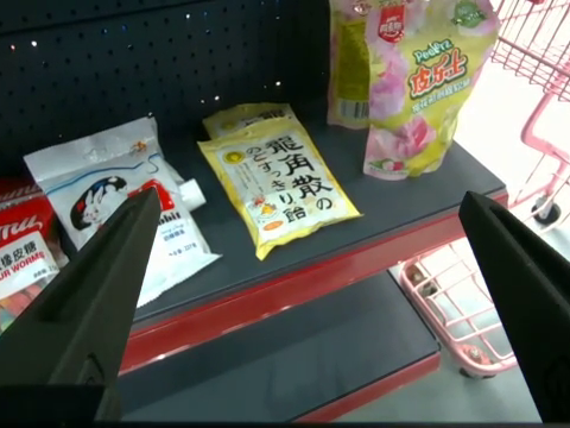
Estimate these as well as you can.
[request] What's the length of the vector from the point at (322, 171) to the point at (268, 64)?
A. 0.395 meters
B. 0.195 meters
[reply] B. 0.195 meters
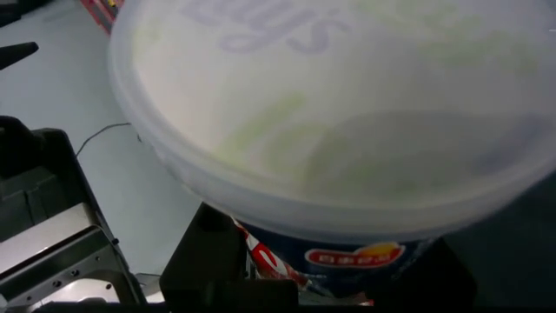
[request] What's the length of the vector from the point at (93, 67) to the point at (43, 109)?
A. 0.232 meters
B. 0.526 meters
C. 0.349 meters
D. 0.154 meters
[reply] C. 0.349 meters
